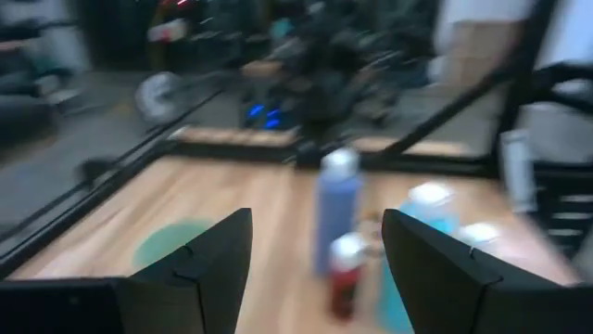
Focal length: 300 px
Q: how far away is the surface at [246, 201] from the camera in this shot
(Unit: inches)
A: 21.0
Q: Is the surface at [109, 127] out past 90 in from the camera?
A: Yes
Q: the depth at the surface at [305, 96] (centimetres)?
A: 43.9
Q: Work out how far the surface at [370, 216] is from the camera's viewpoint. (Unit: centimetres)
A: 49.7
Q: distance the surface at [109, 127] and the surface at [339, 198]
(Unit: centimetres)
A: 367.4
